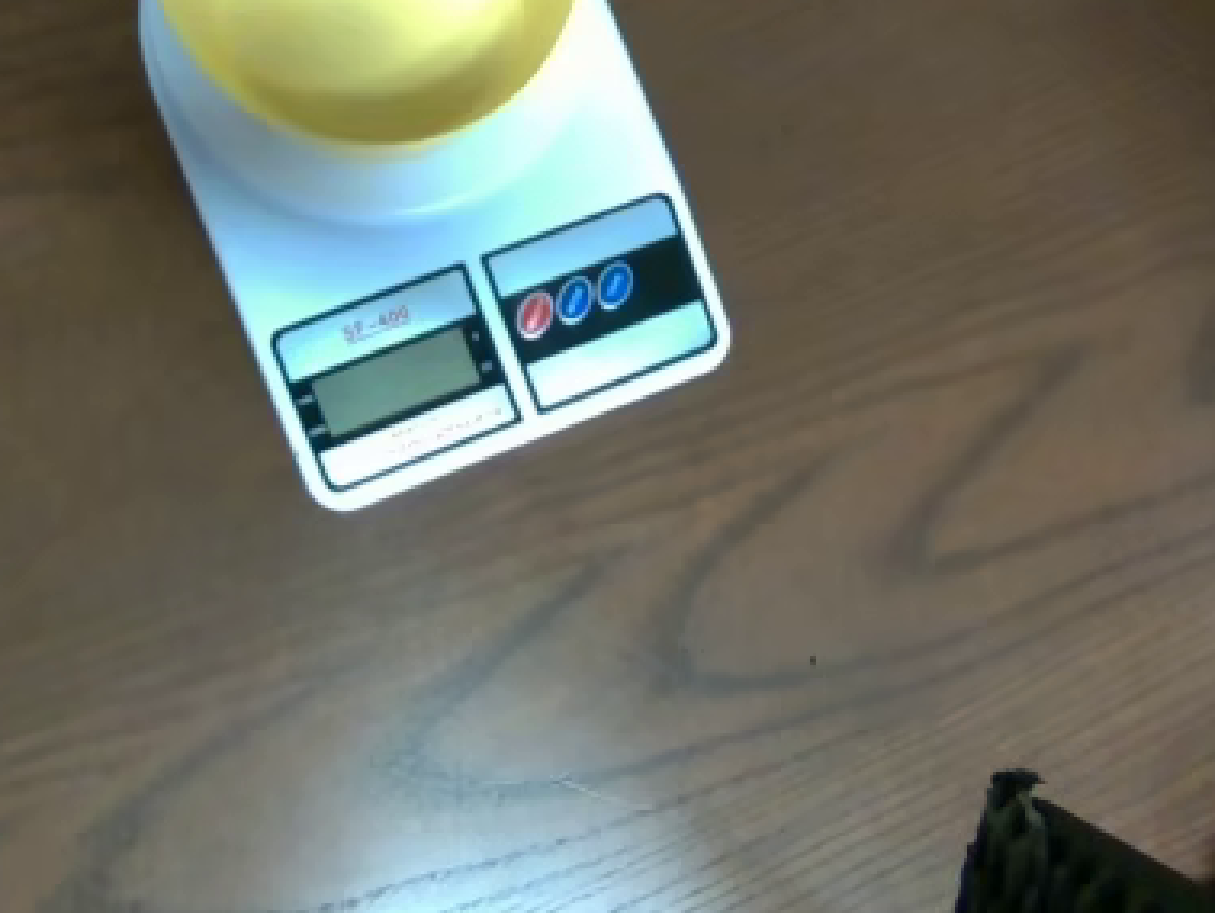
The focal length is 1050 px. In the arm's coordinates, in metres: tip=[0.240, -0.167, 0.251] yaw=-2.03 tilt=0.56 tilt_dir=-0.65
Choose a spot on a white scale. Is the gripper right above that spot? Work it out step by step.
White scale: at (467, 274)
Going straight down, the gripper lands at: (385, 657)
Offset right in the picture ≈ 0.023 m
Offset up in the picture ≈ 0.125 m
Picture right, in the arm's axes = (cos(yaw), sin(yaw)) = (cos(-2.03), sin(-2.03)) = (-0.443, -0.896)
Picture up, in the arm's axes = (-sin(yaw), cos(yaw)) = (0.896, -0.443)
Move = offset right × picture right + offset up × picture up = 0.023 × (-0.443, -0.896) + 0.125 × (0.896, -0.443) = (0.102, -0.076) m
Goal = tip + move = (0.240, -0.167) + (0.102, -0.076) = (0.342, -0.243) m
Distance to move = √(0.102² + (-0.076)²) = 0.127 m
Lined up (within 0.02 m)? 0.127 ≥ 0.02, so no
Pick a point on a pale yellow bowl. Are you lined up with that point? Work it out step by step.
Pale yellow bowl: at (368, 17)
Going straight down, the gripper lands at: (385, 657)
Offset right in the picture ≈ -0.011 m
Offset up in the picture ≈ 0.199 m
Picture right, in the arm's axes = (cos(yaw), sin(yaw)) = (cos(-2.03), sin(-2.03)) = (-0.443, -0.896)
Picture up, in the arm's axes = (-sin(yaw), cos(yaw)) = (0.896, -0.443)
Move = offset right × picture right + offset up × picture up = -0.011 × (-0.443, -0.896) + 0.199 × (0.896, -0.443) = (0.183, -0.078) m
Goal = tip + move = (0.240, -0.167) + (0.183, -0.078) = (0.423, -0.245) m
Distance to move = √(0.183² + (-0.078)²) = 0.199 m
Lined up (within 0.02 m)? 0.199 ≥ 0.02, so no
